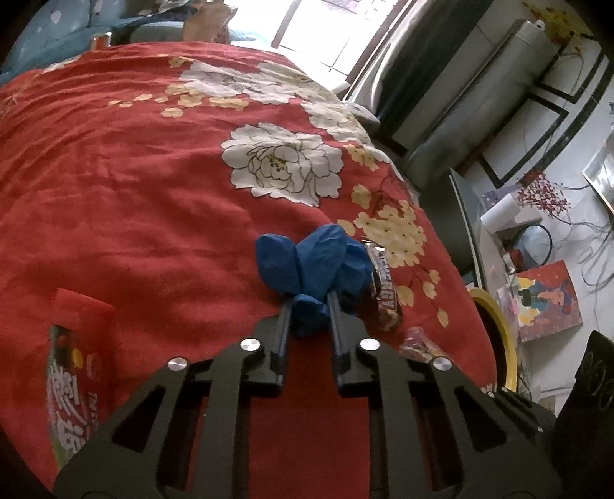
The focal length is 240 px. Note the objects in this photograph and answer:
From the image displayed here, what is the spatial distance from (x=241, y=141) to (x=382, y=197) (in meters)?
0.137

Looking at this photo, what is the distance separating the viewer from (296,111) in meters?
0.242

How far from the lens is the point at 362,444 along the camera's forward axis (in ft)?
0.310

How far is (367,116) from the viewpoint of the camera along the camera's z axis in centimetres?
144.2

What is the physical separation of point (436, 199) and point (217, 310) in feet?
4.012

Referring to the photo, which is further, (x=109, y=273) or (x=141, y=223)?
(x=141, y=223)

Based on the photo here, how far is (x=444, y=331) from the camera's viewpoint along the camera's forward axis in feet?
0.537

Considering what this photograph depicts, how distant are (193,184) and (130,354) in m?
0.110

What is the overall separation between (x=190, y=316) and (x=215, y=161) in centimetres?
11.1

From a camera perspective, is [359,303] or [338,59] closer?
[359,303]

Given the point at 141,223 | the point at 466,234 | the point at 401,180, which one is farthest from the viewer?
the point at 466,234

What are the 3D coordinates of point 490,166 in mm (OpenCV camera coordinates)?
(1290, -549, 1223)

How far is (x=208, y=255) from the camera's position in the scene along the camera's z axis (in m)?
0.123

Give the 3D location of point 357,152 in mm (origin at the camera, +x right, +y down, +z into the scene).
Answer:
(51, -94, 227)

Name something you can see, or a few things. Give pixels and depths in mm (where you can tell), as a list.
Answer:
- red floral cloth [134,184]: 119 mm
- brown candy bar wrapper [384,292]: 138 mm
- flat red snack packet [73,369]
- crumpled blue glove [311,265]: 118 mm

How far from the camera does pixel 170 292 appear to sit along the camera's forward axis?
0.102m

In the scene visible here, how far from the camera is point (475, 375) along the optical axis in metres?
0.146

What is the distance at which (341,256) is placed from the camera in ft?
0.401
